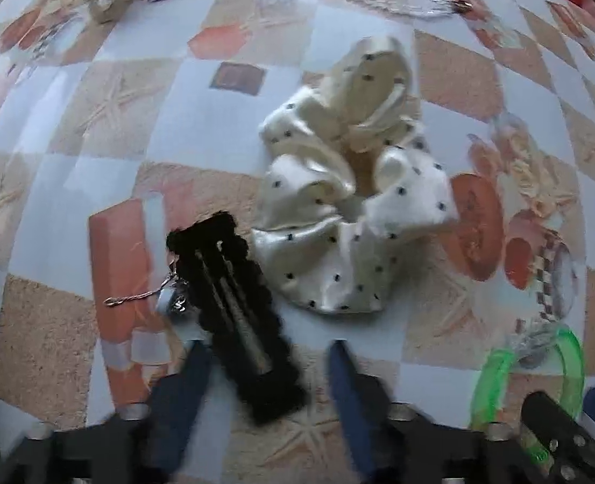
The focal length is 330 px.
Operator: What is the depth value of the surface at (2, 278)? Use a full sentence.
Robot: The z-distance from the camera to the surface at (2, 278) is 13.2 centimetres.
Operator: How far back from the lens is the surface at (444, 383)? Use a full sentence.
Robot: Along the camera's viewing axis, the surface at (444, 383) is 14.0 centimetres out.
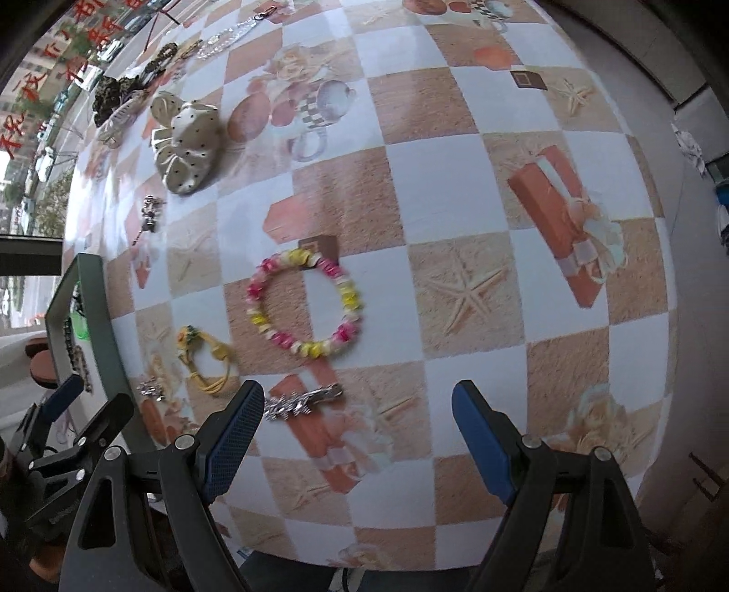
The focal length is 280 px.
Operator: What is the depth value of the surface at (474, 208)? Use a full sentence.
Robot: The z-distance from the camera to the surface at (474, 208) is 14.5 centimetres.
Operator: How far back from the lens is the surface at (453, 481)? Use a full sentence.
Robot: Along the camera's viewing axis, the surface at (453, 481) is 15.5 centimetres out.
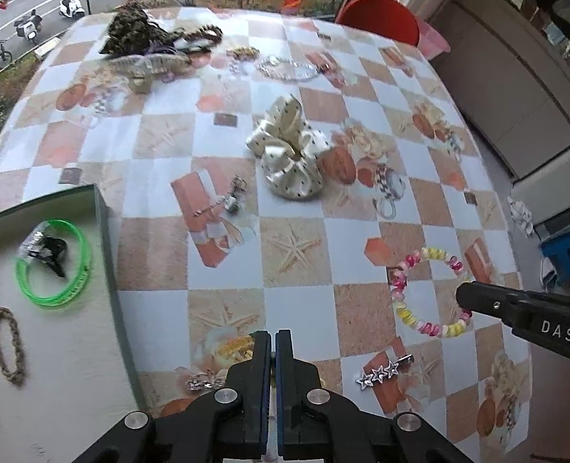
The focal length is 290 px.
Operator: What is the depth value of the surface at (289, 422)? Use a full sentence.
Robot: The z-distance from the camera to the surface at (289, 422) is 6.4 centimetres.
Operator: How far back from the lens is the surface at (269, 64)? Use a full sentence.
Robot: Along the camera's viewing axis, the surface at (269, 64) is 36.5 centimetres out.
